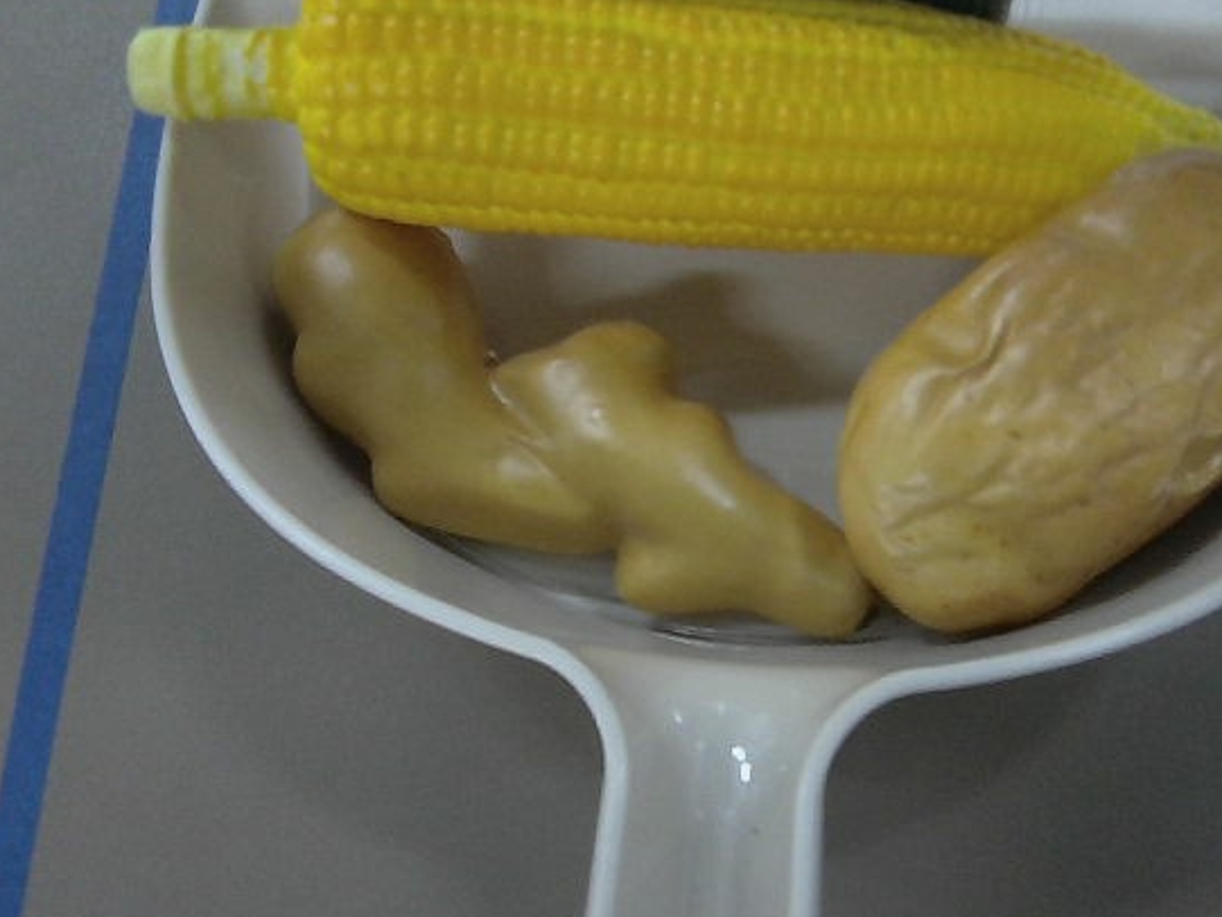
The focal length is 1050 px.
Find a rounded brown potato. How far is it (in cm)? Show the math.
Location: (1112, 364)
Opposite edges: (988, 260), (1184, 511)
Span in the image = √((1184 − 988)² + (511 − 260)²) = 318 px
Real span ≈ 5.0 cm
Depth = focal length × real span / span in the image = 1050 × 5.0 / 318 = 16.5 cm
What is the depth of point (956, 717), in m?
0.207
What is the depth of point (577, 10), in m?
0.170
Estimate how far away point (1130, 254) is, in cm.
16.2
